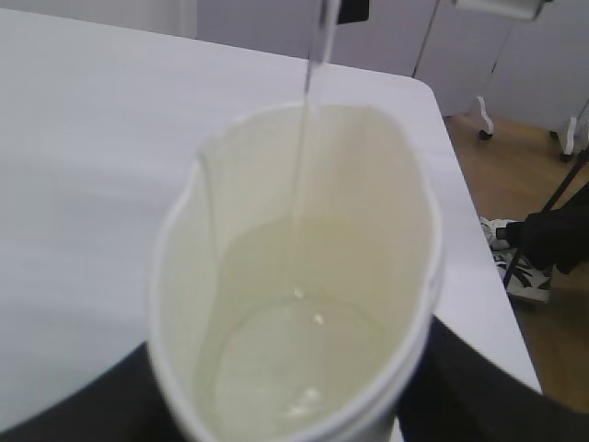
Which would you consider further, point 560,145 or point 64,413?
point 560,145

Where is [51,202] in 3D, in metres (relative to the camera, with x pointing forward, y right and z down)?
(0.271, -0.144, -0.002)

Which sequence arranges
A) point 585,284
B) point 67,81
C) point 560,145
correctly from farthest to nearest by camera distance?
point 560,145 → point 585,284 → point 67,81

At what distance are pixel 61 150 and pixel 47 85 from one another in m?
0.097

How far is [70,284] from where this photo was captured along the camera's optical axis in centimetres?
22.9

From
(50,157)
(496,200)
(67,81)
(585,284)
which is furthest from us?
(496,200)

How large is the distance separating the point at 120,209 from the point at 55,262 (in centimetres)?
5.1

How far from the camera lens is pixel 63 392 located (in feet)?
0.616

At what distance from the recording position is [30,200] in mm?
270

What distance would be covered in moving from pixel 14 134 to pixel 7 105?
0.140ft

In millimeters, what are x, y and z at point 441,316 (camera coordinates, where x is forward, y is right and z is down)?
(251, 81, 61)

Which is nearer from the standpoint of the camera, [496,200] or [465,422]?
[465,422]

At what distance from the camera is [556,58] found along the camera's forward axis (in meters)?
2.067

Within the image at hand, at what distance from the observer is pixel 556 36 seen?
2001 mm

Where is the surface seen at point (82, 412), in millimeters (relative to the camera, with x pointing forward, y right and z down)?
(68, -31, 30)

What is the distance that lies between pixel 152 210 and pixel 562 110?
8.031 feet

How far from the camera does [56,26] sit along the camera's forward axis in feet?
1.514

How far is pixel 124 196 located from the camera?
0.936 feet

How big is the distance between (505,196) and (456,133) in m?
0.482

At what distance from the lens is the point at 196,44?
48.7cm

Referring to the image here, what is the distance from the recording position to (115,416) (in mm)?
67

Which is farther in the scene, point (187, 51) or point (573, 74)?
point (573, 74)

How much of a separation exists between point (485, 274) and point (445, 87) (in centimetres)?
193.3
